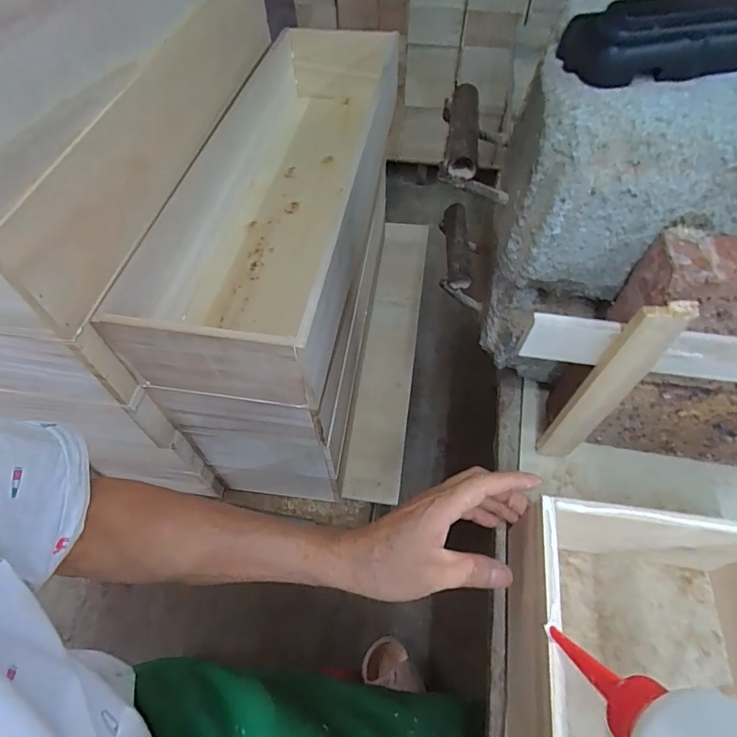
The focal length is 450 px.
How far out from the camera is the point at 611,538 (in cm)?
33.0

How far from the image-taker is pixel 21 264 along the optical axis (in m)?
0.28

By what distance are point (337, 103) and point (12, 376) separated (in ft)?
1.93

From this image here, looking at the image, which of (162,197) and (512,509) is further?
(162,197)

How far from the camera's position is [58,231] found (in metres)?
0.31

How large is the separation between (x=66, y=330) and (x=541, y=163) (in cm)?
33.1

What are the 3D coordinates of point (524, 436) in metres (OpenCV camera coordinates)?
(0.148, 0.065, 0.427)

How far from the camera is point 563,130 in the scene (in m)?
0.24

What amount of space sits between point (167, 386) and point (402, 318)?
489mm

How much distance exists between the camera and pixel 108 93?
12.86 inches

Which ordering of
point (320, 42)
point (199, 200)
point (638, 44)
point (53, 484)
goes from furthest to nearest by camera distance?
1. point (320, 42)
2. point (199, 200)
3. point (53, 484)
4. point (638, 44)

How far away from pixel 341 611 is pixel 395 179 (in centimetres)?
154.9

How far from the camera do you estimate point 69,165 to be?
1.030ft

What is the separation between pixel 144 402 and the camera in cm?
42.1

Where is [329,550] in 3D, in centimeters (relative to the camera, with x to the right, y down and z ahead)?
(-2.8, 13.0, 32.2)

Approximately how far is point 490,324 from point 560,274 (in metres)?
0.10

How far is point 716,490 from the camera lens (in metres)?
0.39

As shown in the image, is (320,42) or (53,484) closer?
(53,484)

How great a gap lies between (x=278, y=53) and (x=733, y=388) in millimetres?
667

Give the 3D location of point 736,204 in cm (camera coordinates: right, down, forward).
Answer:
(20.1, -9.0, 24.7)

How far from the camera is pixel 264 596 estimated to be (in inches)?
37.76

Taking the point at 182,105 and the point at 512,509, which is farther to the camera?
the point at 182,105

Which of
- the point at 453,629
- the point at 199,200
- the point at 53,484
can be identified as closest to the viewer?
the point at 53,484
